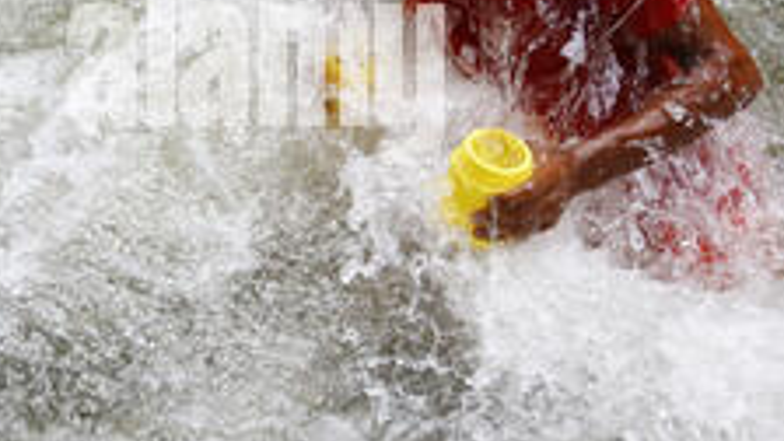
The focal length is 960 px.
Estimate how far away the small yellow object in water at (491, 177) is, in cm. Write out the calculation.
Edges: (514, 133), (450, 226)
Physical size ≈ 23.8 cm
Apparent size = √((514 − 450)² + (226 − 133)²) = 113 px
Depth = focal length × physical size / apparent size = 960 × 23.8 / 113 = 202.2 cm
